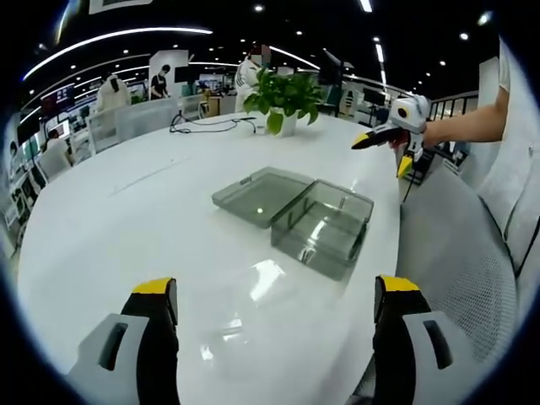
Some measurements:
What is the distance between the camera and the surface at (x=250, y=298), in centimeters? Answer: 18.0
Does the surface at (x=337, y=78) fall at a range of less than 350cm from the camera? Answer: Yes.
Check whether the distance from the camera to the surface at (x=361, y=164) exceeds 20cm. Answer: Yes.
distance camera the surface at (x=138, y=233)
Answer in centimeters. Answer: 23.2
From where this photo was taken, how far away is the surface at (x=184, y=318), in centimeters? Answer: 14.6
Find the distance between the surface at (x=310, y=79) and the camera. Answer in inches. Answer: 24.2
